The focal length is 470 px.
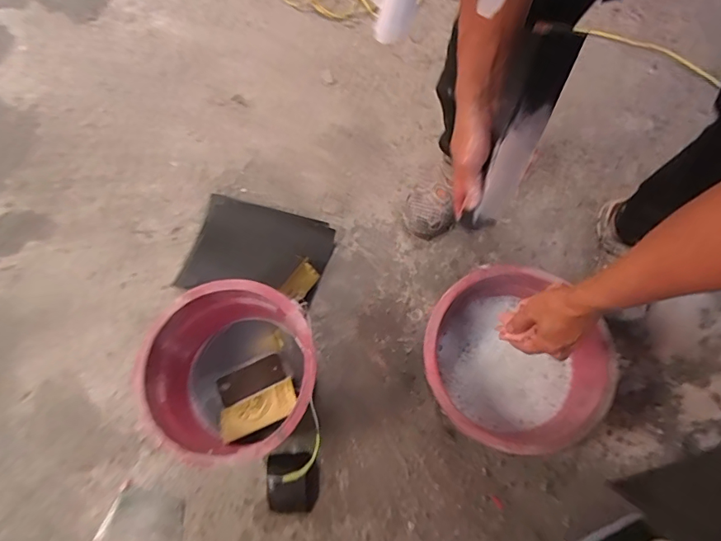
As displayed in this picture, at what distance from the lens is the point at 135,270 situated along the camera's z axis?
105.7 cm

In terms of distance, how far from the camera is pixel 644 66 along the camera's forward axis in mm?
1128

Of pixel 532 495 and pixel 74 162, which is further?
pixel 74 162

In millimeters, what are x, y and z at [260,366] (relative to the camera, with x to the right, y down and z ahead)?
(-184, 176, 854)

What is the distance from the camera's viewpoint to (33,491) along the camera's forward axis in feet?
3.08

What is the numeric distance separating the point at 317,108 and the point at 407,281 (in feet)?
1.62

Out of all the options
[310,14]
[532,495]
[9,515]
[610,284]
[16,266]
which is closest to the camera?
[610,284]

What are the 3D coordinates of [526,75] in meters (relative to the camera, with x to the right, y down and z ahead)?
(0.167, -0.196, 0.466)

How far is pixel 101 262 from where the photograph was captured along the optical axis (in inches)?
42.26

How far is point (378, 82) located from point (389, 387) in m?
0.73

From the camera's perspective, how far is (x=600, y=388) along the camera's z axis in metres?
0.66

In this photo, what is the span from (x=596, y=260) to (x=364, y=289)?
473mm

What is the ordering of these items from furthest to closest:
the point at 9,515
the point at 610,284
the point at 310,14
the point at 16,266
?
the point at 310,14 > the point at 16,266 > the point at 9,515 > the point at 610,284

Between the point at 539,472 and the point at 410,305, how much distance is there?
1.256 ft

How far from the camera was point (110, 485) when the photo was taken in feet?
2.93

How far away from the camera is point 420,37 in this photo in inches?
46.11

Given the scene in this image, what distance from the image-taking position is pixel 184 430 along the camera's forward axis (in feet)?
2.65

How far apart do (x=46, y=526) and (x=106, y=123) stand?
36.68 inches

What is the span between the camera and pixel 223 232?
1.08m

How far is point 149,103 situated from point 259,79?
0.964ft

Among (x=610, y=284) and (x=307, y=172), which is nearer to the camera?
(x=610, y=284)

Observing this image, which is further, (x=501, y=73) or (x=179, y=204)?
(x=179, y=204)

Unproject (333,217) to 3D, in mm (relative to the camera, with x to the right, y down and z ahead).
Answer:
(-58, -116, 1013)
